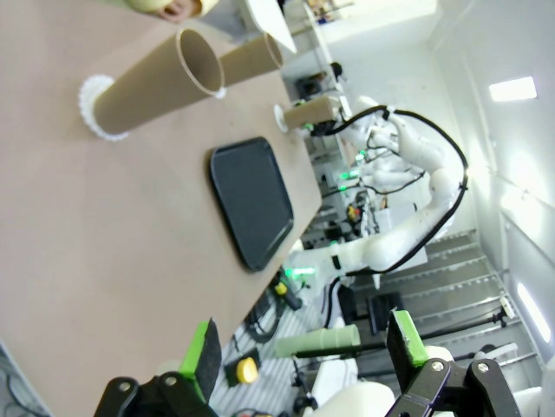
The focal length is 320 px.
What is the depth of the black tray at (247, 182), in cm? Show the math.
Physical span ≈ 26.3 cm
Opposite edges: (235, 144), (272, 255)
Apparent span = √((272 − 235)² + (255 − 144)²) = 117 px
Depth = focal length × physical span / apparent span = 320 × 26.3 / 117 = 71.9 cm
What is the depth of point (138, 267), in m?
0.37
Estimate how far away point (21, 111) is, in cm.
24.5
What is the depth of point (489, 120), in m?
3.54
